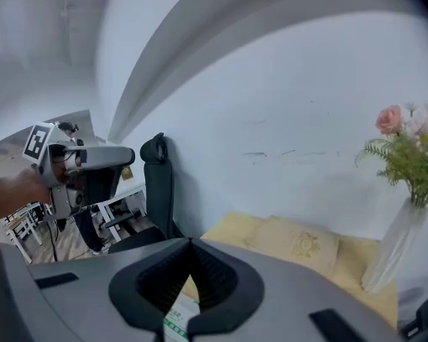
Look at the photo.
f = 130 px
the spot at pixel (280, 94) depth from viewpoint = 0.315 metres
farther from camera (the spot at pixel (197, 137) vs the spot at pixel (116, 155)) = the spot at pixel (197, 137)
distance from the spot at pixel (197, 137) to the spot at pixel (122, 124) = 1.281 metres
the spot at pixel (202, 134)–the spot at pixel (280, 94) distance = 0.338 metres
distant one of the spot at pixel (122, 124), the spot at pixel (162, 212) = the spot at pixel (122, 124)
